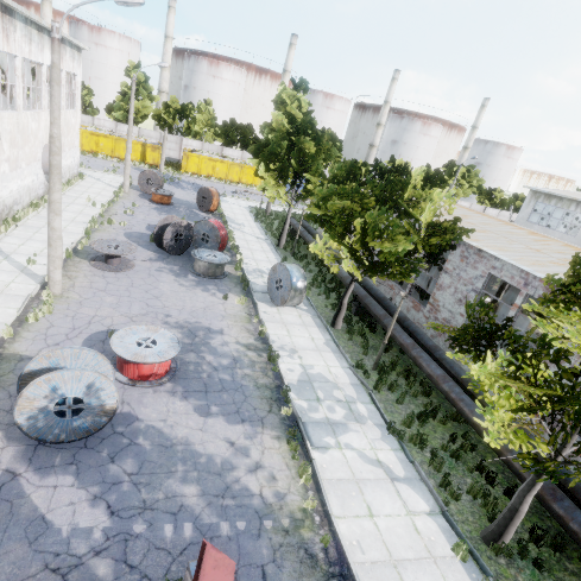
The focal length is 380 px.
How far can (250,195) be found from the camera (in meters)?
44.5

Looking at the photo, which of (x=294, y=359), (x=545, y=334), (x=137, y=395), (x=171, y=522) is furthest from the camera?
(x=294, y=359)

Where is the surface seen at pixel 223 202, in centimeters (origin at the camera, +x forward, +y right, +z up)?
(3746, -670, 869)

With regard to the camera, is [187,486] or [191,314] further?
[191,314]

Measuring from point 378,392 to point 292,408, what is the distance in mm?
3689

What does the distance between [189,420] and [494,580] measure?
308 inches

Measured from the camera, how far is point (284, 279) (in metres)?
17.7

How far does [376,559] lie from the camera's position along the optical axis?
8.05 metres

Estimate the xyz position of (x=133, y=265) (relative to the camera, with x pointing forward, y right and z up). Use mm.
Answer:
(18306, -7781, 1222)

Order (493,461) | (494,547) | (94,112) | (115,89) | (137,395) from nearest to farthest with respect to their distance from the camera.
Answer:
(494,547) → (137,395) → (493,461) → (94,112) → (115,89)

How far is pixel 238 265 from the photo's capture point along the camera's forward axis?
2138cm

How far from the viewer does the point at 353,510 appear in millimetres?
8988

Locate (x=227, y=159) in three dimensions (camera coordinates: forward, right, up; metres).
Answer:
(49.99, -8.45, 17.22)

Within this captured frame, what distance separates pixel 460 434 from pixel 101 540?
1089cm

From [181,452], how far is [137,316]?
671cm

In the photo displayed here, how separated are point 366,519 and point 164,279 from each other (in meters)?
13.2

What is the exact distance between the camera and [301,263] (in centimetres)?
2555

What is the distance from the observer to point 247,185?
165 ft

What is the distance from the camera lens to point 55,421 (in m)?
8.08

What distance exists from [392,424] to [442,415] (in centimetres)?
256

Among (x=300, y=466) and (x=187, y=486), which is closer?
(x=187, y=486)

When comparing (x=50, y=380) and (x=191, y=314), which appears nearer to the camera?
(x=50, y=380)

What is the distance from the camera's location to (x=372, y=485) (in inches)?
387
